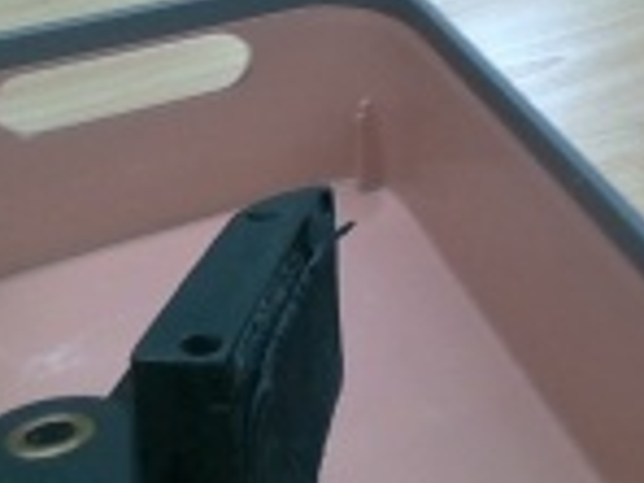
what is distance of pixel (x=293, y=41) to the camera
A) 33 cm B) 67 cm C) 8 cm D) 17 cm
=> A) 33 cm
Say the depth of pixel (x=424, y=36).
A) 31 cm B) 64 cm C) 15 cm D) 7 cm
=> A) 31 cm
Is pixel (x=154, y=424) in front of pixel (x=415, y=15), as seen from the camera?
A) No B) Yes
=> B) Yes
Camera-to-pixel (x=206, y=171) range?
A) 35 cm B) 64 cm
=> A) 35 cm
Which of the two, pixel (x=393, y=102) or pixel (x=58, y=467), is further from the camera?
A) pixel (x=58, y=467) B) pixel (x=393, y=102)
=> B) pixel (x=393, y=102)
What distance is there between pixel (x=206, y=171) and pixel (x=58, y=467)?
A) 107 cm B) 29 cm C) 204 cm D) 56 cm
=> B) 29 cm
how far apart pixel (x=154, y=424) and pixel (x=424, y=36)
A) 14 cm B) 25 cm
=> B) 25 cm
